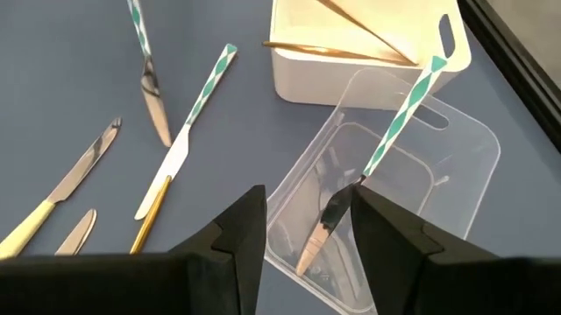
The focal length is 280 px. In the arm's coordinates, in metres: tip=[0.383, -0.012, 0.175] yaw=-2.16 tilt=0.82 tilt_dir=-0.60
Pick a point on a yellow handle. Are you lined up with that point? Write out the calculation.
Yellow handle: at (16, 240)
Going straight down, the gripper lands at: (287, 260)
Gap right in the image ~ -0.247 m
Gap up in the image ~ 0.013 m
Image right, in the arm's axes = (cos(yaw), sin(yaw)) = (cos(-2.16), sin(-2.16)) = (-0.556, -0.831)
Image up, in the arm's axes = (-sin(yaw), cos(yaw)) = (0.831, -0.556)
Move = gap right * image right + gap up * image up = -0.247 * (-0.556, -0.831) + 0.013 * (0.831, -0.556) = (0.148, 0.198) m
Target = tip + move = (0.383, -0.012) + (0.148, 0.198) = (0.531, 0.186) m
Distance to move = sqrt(0.148**2 + 0.198**2) = 0.247 m
Lined up (within 0.02 m)? 0.247 >= 0.02, so no
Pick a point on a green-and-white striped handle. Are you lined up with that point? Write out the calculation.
Green-and-white striped handle: at (229, 52)
Going straight down, the gripper lands at: (287, 260)
Gap right in the image ~ -0.073 m
Gap up in the image ~ 0.248 m
Image right, in the arm's axes = (cos(yaw), sin(yaw)) = (cos(-2.16), sin(-2.16)) = (-0.556, -0.831)
Image up, in the arm's axes = (-sin(yaw), cos(yaw)) = (0.831, -0.556)
Move = gap right * image right + gap up * image up = -0.073 * (-0.556, -0.831) + 0.248 * (0.831, -0.556) = (0.247, -0.077) m
Target = tip + move = (0.383, -0.012) + (0.247, -0.077) = (0.630, -0.089) m
Distance to move = sqrt(0.247**2 + (-0.077)**2) = 0.259 m
Lined up (within 0.02 m)? 0.259 >= 0.02, so no
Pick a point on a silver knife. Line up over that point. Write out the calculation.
Silver knife: at (71, 246)
Going straight down, the gripper lands at: (287, 260)
Gap right in the image ~ -0.202 m
Gap up in the image ~ 0.009 m
Image right, in the arm's axes = (cos(yaw), sin(yaw)) = (cos(-2.16), sin(-2.16)) = (-0.556, -0.831)
Image up, in the arm's axes = (-sin(yaw), cos(yaw)) = (0.831, -0.556)
Move = gap right * image right + gap up * image up = -0.202 * (-0.556, -0.831) + 0.009 * (0.831, -0.556) = (0.120, 0.163) m
Target = tip + move = (0.383, -0.012) + (0.120, 0.163) = (0.503, 0.151) m
Distance to move = sqrt(0.120**2 + 0.163**2) = 0.202 m
Lined up already (within 0.02 m)? 0.202 >= 0.02, so no
